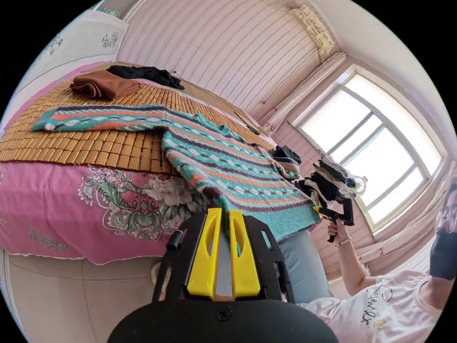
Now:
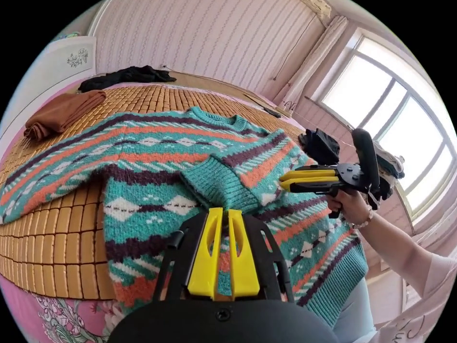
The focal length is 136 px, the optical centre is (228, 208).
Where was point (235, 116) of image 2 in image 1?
[223, 125]
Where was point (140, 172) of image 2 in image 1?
[176, 135]
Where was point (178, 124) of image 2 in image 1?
[191, 122]
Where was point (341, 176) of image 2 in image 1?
moved
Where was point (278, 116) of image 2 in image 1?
[258, 133]
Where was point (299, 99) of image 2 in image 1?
[281, 123]
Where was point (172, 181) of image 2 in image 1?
[190, 144]
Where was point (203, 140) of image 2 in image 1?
[203, 133]
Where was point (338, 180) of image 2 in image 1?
moved
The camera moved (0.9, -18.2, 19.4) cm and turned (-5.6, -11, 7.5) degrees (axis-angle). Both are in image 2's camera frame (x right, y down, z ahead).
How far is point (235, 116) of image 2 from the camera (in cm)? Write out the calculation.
Same point in image 1: (223, 125)
Lens distortion: too large to triangulate
Depth by eye ≈ 44.1 cm
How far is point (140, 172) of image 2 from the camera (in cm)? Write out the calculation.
Same point in image 1: (176, 135)
Lens distortion: too large to triangulate
Depth by eye ≈ 16.3 cm
